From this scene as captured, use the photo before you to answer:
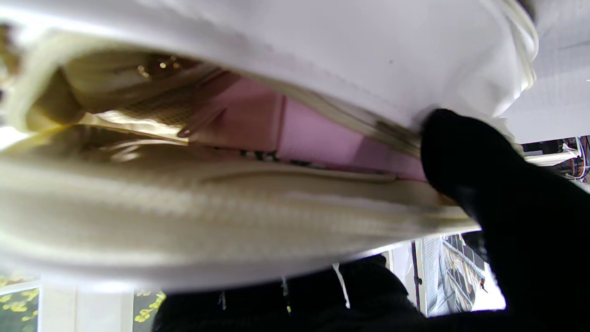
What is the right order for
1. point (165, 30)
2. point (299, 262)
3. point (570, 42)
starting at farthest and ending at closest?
point (570, 42) → point (299, 262) → point (165, 30)

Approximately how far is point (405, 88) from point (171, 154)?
72mm

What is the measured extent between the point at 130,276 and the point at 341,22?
81 millimetres

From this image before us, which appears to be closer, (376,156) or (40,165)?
(40,165)

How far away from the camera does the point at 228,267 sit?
0.211ft

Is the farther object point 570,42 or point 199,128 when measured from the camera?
point 570,42

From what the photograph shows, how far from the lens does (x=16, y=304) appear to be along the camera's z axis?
412mm

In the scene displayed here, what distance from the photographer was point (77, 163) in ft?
0.181

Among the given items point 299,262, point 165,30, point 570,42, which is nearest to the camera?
point 165,30

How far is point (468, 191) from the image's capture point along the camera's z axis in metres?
0.064

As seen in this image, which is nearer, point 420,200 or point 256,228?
point 256,228

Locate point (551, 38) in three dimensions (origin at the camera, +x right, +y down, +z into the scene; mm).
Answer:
(162, -80, 159)

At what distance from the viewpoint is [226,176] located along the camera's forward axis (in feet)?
0.206

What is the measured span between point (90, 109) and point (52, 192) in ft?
0.072

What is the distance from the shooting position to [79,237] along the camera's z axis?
53 mm

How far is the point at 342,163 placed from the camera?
0.078 meters

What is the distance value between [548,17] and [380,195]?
0.156m

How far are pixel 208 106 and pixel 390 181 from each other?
0.062 m

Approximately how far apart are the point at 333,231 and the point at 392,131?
3.8 centimetres

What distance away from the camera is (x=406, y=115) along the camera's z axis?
0.271ft

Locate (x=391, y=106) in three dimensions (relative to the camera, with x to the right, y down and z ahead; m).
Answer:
(0.028, -0.018, 0.079)

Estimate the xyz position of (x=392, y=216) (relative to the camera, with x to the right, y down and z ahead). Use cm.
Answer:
(2.9, 1.7, 8.0)

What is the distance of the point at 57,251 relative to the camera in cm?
5.3
